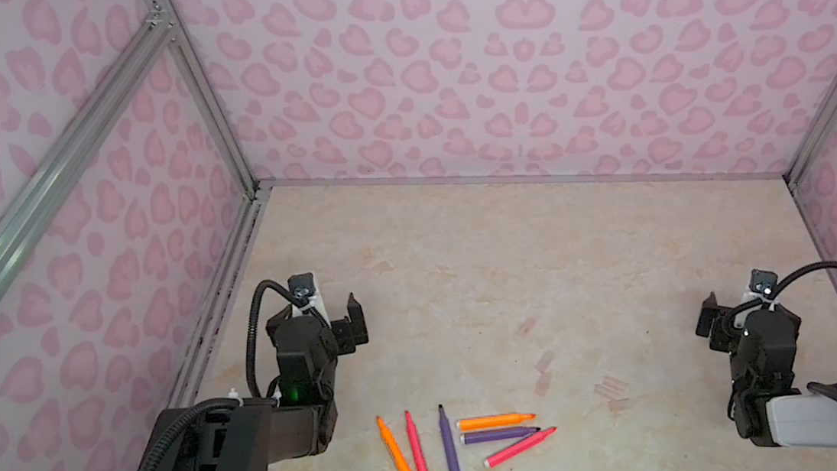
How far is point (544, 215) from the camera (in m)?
1.180
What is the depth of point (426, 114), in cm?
113.9
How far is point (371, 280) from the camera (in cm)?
107.4
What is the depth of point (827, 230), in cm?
117.1
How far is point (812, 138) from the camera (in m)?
1.175
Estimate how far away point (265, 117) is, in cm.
113.8
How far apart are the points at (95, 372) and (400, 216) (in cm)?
57.2
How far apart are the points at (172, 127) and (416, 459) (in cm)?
70.5
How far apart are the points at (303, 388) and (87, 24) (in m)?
0.591
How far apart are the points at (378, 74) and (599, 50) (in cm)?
41.0
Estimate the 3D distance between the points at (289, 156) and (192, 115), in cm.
20.6
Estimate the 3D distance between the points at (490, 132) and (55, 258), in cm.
75.0
